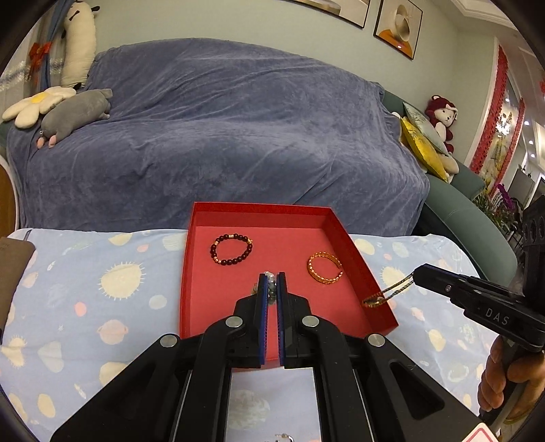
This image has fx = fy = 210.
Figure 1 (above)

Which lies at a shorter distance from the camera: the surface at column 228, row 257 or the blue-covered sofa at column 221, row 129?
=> surface at column 228, row 257
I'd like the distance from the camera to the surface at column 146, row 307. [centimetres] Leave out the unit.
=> 21.0
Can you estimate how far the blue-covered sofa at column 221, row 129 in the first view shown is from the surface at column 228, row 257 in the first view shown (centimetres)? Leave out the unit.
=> 63.4
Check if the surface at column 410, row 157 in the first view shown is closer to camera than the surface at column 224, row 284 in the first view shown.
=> no
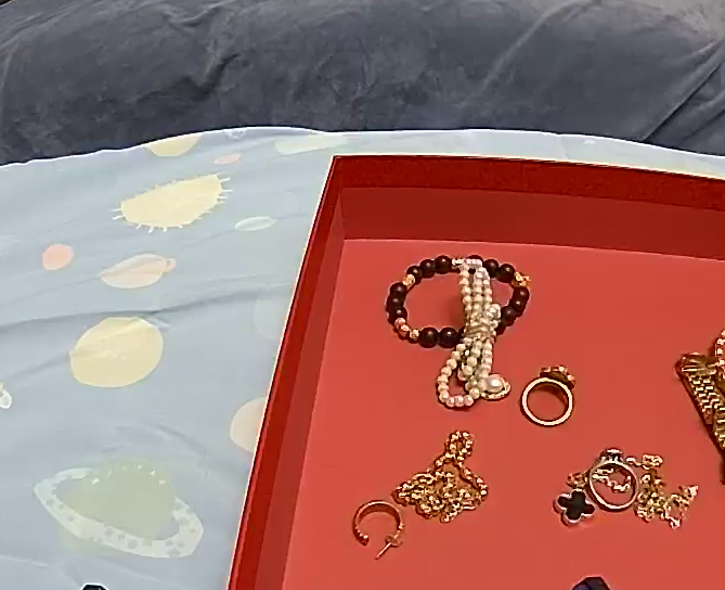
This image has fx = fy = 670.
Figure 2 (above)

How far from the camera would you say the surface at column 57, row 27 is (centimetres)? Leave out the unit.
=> 86.9
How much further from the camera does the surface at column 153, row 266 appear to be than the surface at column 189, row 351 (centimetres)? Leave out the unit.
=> 5.3
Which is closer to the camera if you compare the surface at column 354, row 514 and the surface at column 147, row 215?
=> surface at column 354, row 514
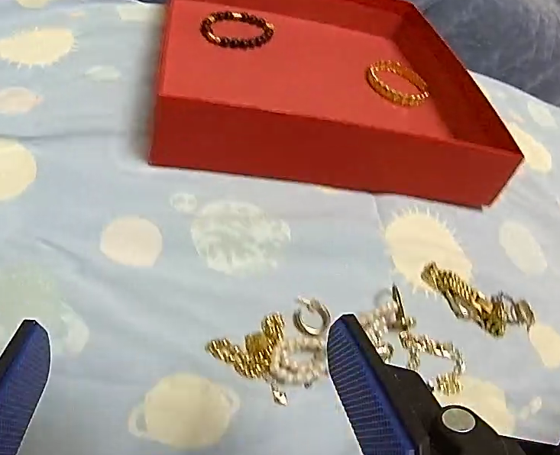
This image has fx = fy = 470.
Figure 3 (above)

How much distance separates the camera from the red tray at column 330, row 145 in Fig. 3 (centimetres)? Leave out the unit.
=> 26.1
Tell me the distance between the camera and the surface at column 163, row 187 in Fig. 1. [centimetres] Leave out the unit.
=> 64.5
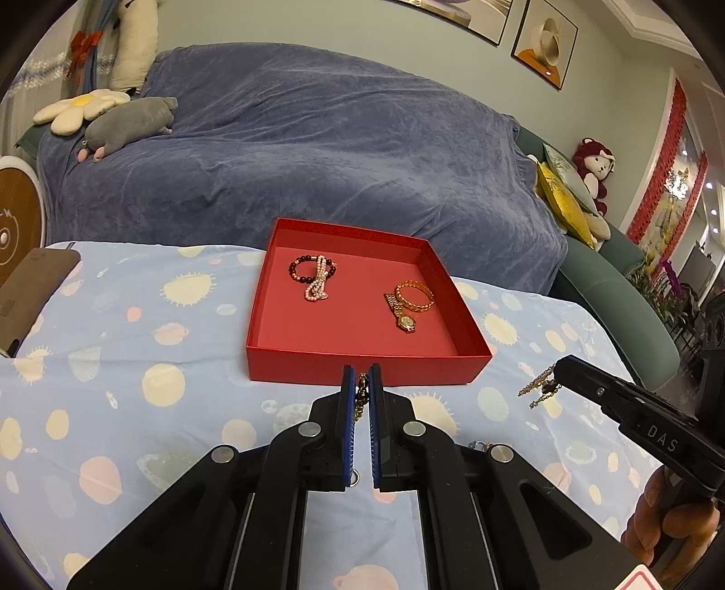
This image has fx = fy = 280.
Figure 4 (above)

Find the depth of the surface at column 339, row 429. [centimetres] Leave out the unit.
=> 8.0
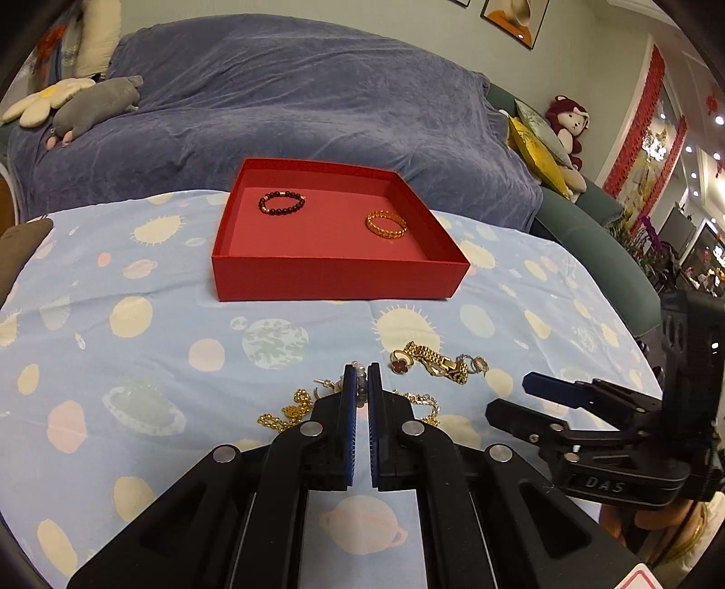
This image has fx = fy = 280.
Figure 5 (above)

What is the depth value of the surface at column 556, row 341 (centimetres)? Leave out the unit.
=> 31.1
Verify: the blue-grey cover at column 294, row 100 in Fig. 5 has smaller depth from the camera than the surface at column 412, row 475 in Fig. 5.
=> no
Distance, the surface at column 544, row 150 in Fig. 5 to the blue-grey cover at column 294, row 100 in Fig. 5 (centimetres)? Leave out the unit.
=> 128.5
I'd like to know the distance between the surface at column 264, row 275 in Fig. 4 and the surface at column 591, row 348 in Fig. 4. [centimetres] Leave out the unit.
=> 62.1
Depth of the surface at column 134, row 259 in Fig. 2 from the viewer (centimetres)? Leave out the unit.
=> 35.1
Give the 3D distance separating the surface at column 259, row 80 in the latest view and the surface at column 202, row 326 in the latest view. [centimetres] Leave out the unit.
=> 109.1
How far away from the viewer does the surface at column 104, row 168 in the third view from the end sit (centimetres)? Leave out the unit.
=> 24.5
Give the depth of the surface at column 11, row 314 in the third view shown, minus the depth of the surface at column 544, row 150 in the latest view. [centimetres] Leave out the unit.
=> -94.9
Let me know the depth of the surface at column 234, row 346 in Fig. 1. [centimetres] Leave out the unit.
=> 6.8
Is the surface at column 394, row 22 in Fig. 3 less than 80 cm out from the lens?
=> yes
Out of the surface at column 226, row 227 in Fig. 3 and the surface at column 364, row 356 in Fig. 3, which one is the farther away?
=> surface at column 226, row 227 in Fig. 3
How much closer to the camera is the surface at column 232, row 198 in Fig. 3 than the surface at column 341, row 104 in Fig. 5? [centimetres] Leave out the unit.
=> 65.6
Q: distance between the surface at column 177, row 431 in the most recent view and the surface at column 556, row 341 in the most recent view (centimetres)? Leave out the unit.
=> 41.8
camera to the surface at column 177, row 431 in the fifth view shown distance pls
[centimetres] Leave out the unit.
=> 14.0
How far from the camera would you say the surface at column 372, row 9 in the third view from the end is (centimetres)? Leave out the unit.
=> 43.6
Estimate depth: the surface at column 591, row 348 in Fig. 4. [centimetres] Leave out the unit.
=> 44.7
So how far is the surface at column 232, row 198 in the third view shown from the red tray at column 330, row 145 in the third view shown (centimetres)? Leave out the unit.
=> 6.2
